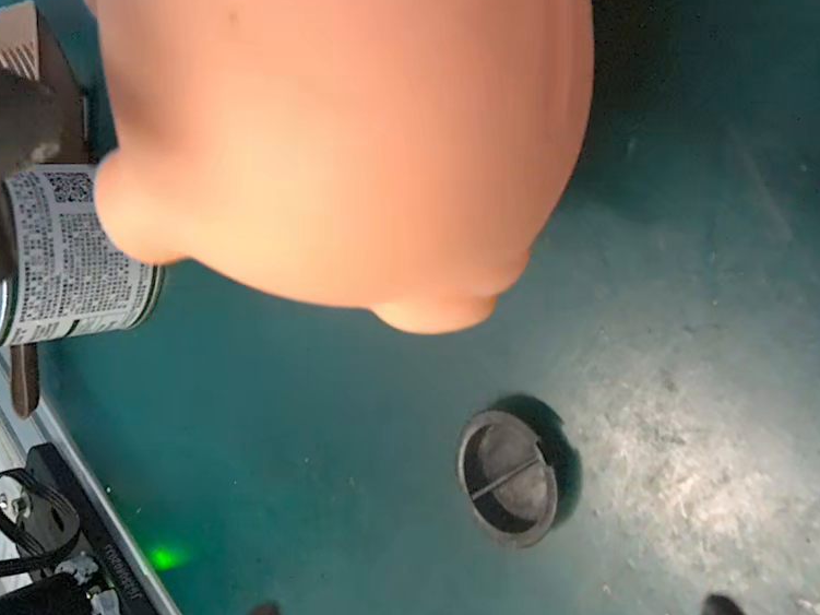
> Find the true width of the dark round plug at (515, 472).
0.025 m.
